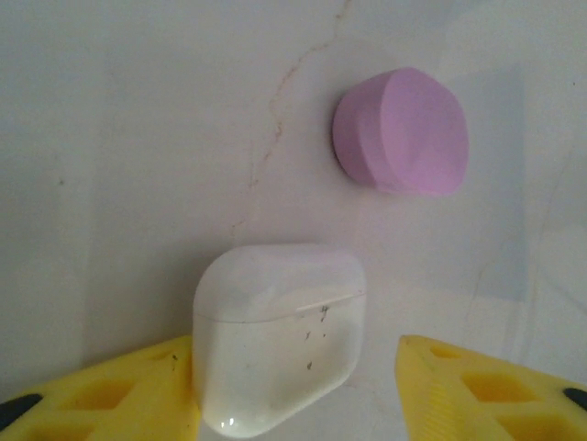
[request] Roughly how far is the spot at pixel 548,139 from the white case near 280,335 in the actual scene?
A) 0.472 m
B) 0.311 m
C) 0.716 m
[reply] B
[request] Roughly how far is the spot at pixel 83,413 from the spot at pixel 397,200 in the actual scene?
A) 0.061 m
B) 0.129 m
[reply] B
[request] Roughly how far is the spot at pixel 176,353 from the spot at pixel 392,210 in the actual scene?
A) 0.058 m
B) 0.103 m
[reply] B
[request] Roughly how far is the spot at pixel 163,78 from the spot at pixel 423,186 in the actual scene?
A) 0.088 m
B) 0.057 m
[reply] A
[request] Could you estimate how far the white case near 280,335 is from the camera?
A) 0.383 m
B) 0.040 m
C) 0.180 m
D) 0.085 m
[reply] D
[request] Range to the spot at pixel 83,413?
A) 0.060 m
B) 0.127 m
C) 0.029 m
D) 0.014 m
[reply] A
